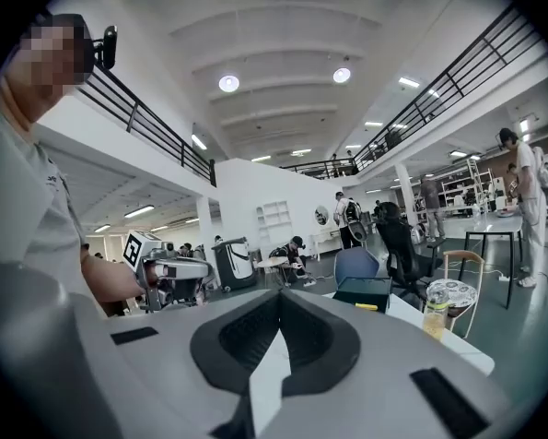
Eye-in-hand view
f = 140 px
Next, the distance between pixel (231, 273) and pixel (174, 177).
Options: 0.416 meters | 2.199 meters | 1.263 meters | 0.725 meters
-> 2.199 meters
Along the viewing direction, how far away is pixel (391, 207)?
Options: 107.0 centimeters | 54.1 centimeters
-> 107.0 centimeters
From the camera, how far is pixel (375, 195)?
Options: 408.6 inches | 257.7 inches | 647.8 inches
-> 257.7 inches
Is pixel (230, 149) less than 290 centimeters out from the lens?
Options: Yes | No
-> No
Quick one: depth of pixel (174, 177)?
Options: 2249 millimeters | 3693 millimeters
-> 2249 millimeters
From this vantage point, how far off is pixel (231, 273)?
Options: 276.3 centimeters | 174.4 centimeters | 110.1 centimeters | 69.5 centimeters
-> 276.3 centimeters
